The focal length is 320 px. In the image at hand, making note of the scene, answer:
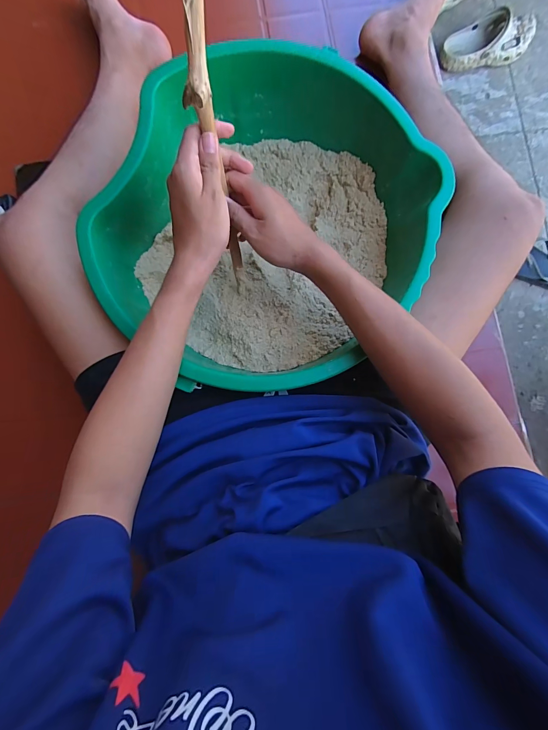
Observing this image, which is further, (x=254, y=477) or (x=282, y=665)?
(x=254, y=477)

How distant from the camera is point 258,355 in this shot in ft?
1.48

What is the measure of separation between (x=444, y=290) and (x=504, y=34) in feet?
3.48

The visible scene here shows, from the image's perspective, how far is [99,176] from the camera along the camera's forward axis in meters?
0.52

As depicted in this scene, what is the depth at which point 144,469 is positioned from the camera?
0.35 m

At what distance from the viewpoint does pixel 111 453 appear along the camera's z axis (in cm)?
31.4

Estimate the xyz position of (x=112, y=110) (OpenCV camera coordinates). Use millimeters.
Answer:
(-277, -437, 567)

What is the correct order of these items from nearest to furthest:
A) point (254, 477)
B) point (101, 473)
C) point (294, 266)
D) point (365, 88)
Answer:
point (101, 473)
point (254, 477)
point (294, 266)
point (365, 88)

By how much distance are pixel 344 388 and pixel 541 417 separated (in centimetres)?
74.0

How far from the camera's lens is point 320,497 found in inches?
13.66

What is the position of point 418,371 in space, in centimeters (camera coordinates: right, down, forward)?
(14.4, 0.7, 31.9)

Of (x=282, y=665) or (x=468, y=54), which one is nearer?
(x=282, y=665)

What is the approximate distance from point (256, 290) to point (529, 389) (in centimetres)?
79.7

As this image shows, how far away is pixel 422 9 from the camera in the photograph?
606 millimetres

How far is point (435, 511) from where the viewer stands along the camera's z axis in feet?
1.09

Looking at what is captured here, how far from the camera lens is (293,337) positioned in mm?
465

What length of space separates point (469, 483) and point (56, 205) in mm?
607

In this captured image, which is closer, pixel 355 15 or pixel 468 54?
pixel 355 15

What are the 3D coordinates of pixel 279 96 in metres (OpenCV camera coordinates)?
(0.008, -0.397, 0.488)

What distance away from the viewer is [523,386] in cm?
84.0

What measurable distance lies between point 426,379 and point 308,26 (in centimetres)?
81.9

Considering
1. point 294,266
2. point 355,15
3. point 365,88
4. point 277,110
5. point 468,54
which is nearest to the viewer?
point 294,266

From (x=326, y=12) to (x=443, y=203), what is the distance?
0.62 meters
